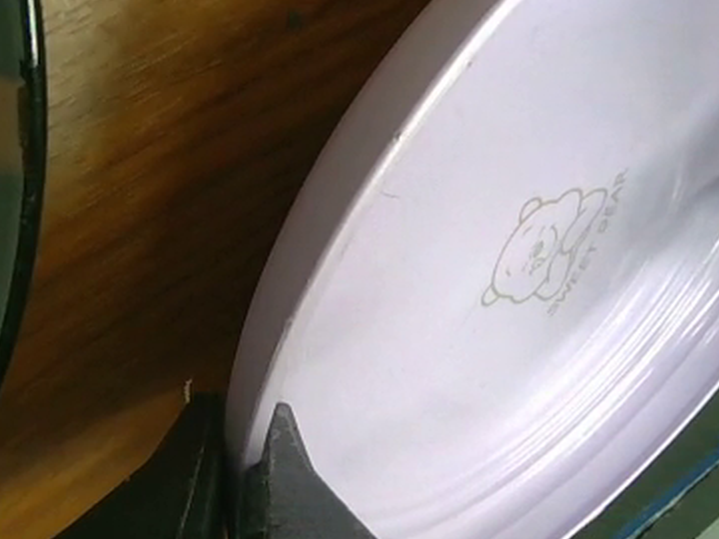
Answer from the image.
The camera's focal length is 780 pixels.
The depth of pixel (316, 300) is 10.2 cm.
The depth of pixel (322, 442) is 16.2 cm.
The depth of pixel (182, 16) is 12.2 cm.
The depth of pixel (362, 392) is 16.5 cm.
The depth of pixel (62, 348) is 13.6 cm.
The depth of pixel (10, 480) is 14.2 cm.
